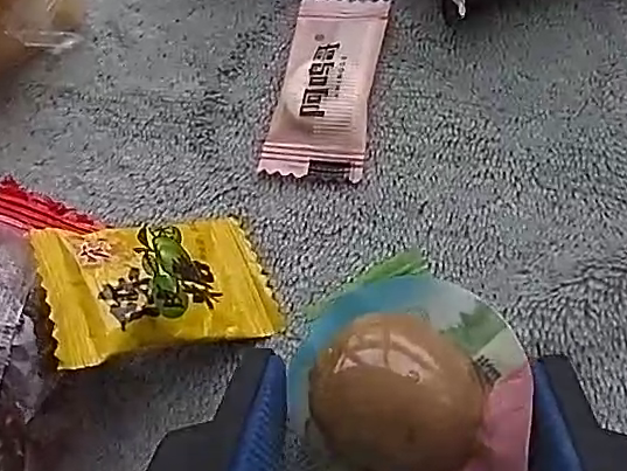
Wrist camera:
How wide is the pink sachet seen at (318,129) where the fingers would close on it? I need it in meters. 0.020 meters
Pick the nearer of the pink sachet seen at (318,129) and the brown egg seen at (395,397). the brown egg
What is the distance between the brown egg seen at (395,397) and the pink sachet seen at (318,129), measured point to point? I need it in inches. 2.6 inches
